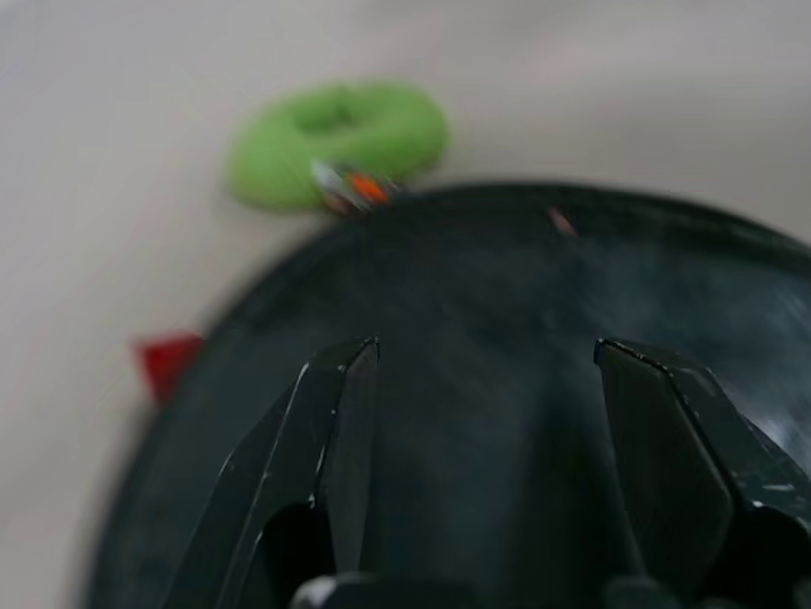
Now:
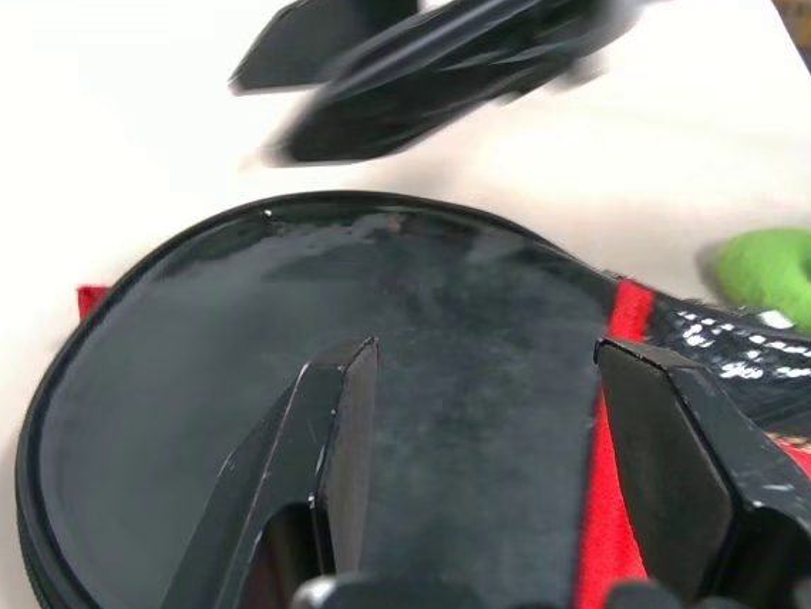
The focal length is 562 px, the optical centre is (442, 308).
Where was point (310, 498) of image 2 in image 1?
on the gripper
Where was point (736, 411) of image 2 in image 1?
on the gripper
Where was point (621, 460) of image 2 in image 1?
on the gripper
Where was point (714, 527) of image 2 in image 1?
on the gripper
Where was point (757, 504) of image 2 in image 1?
on the gripper
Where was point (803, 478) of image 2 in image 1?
on the gripper
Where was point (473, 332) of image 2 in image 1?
hidden
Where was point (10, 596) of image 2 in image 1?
out of view
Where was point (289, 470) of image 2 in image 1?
on the gripper
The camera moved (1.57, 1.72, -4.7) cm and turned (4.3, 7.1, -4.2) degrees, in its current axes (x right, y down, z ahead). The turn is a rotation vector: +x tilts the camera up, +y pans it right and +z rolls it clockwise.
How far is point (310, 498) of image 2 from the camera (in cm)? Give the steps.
Match in image 1: it moves with the camera, so can't triangulate
Depth by eye ≈ 6.0 cm
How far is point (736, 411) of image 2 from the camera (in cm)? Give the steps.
Match in image 1: it moves with the camera, so can't triangulate
Depth by eye ≈ 7.1 cm
